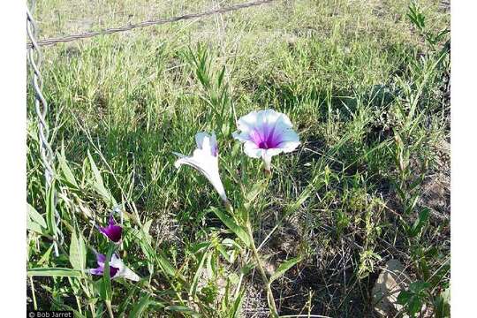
- Camera-to-morning glory flower at (205, 161) range?
- Depth: 98.6 cm.
- What is the maximum extent of the morning glory flower at (205, 161)?
- It measures roughly 8.5 cm.
- Jaw opening for the twisted wire at (42, 117)?
- I'd put it at 1.1 cm.
- Please report the distance between the lens and the green leaf at (50, 209).
- The green leaf at (50, 209) sits about 98.8 cm away.
